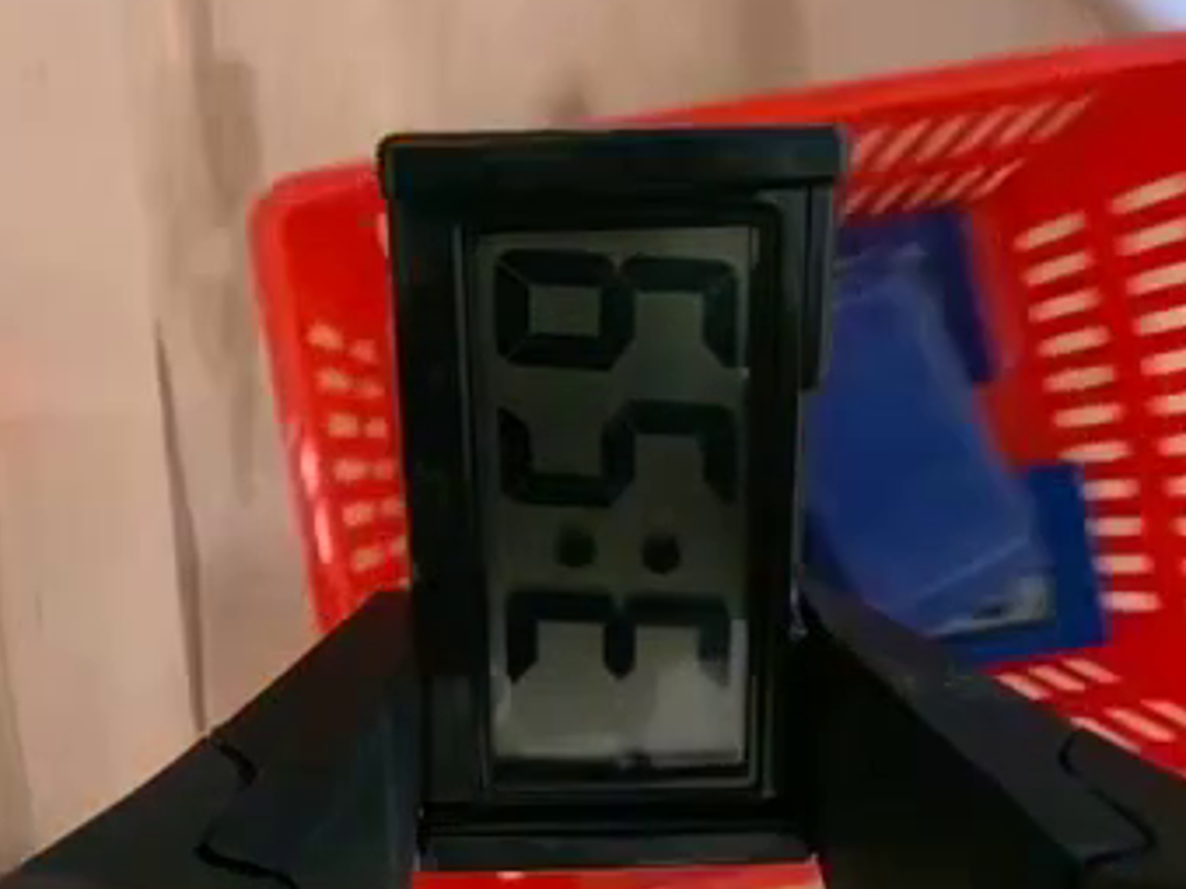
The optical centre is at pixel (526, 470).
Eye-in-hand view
so where's the small black-framed digital display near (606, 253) relative to the camera? x, y, z please, in centimetres, axes x right, y forward, z up.
(0.7, 9.1, 1.6)
